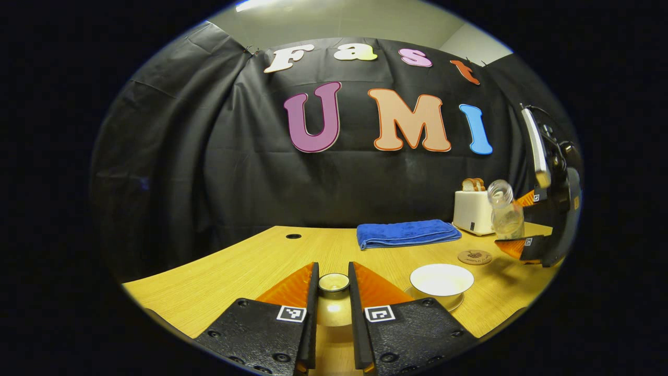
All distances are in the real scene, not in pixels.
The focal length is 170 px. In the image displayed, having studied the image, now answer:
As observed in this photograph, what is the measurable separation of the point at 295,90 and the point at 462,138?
2.618 ft

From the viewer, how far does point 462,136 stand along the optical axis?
0.528 meters

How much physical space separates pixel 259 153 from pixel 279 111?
0.780 ft

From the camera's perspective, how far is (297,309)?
6.4 cm

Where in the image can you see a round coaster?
[475,257]

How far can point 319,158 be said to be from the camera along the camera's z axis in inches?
25.61

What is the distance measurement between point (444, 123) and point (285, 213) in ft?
2.692

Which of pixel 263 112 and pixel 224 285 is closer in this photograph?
pixel 224 285

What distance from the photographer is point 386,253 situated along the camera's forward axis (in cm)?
38.5

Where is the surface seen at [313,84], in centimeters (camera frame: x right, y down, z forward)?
(-9.1, -57.0, 63.0)

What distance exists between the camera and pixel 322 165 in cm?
65.2

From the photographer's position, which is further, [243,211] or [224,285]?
[243,211]

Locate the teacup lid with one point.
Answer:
(334, 284)

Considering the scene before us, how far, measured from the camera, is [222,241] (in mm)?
584

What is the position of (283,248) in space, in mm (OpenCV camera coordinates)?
(-135, 178, 421)

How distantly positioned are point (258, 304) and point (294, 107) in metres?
0.764

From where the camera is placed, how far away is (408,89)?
0.559 metres

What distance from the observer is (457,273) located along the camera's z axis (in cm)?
13.9

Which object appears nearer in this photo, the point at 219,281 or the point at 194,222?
the point at 219,281
